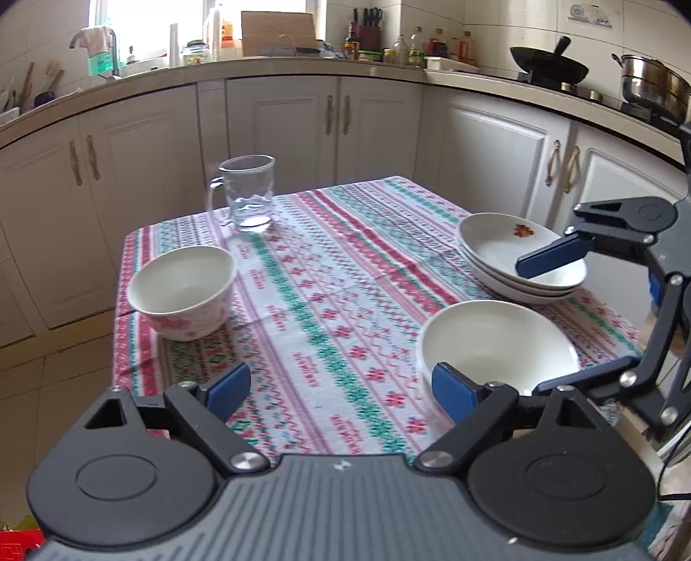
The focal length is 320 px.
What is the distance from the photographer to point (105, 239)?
820mm

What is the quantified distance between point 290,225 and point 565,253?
0.38 m

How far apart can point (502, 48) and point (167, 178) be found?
1568 mm

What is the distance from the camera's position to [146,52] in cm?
89.0

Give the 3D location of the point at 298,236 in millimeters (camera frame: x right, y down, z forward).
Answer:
(-62, -75, 445)

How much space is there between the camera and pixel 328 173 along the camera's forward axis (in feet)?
3.66

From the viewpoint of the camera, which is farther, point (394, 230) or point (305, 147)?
point (305, 147)

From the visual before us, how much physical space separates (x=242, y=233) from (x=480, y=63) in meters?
1.57

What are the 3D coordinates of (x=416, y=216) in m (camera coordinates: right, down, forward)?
(0.122, -0.122, 0.512)

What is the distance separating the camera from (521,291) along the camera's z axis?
0.999 ft

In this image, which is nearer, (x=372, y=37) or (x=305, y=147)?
(x=305, y=147)

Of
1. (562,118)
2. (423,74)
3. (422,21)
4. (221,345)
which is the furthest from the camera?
(422,21)

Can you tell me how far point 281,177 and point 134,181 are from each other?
1.625 ft

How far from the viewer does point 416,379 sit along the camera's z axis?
259 millimetres

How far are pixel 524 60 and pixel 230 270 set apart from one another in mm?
1202

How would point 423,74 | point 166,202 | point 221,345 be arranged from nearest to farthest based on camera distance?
1. point 221,345
2. point 166,202
3. point 423,74

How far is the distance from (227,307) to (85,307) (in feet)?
3.32

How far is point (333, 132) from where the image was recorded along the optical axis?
103.1 centimetres

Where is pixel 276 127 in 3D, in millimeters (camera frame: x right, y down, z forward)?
(-214, -522, 927)

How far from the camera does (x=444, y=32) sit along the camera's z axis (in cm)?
113.6

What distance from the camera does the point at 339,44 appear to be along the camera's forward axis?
1.22 meters

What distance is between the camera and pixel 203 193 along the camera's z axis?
3.049 feet

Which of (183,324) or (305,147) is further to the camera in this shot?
(305,147)
